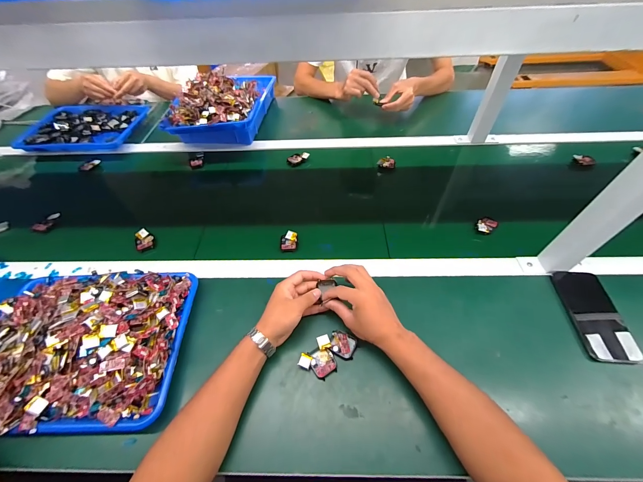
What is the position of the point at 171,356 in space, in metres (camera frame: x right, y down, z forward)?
(-0.232, 0.180, 0.431)

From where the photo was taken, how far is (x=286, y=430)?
0.392 metres

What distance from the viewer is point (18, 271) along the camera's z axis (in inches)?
22.19

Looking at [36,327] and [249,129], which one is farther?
[249,129]

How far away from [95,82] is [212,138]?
44.4 centimetres

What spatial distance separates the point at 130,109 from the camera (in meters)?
0.900

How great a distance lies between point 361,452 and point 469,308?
0.921ft

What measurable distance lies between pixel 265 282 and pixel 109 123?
0.761 m

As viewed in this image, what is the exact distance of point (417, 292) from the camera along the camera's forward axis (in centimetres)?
50.1

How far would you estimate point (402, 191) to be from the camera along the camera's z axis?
46.96 inches

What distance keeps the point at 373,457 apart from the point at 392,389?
0.294ft

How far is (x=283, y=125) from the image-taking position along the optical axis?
37.09 inches

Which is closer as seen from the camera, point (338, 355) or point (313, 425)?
point (313, 425)

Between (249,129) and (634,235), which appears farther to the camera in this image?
(634,235)

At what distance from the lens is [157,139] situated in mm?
899

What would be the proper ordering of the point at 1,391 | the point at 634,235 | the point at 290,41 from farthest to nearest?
the point at 634,235
the point at 1,391
the point at 290,41

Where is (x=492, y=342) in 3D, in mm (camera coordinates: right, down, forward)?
(274, 163, 445)

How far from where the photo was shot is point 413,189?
116.7cm

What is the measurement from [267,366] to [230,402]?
7.5cm

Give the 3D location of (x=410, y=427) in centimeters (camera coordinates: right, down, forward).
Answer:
(12.4, 26.1, 38.8)

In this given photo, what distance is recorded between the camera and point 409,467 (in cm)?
36.6

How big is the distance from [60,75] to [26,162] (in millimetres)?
324

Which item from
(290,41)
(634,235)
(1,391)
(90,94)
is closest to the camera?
(290,41)
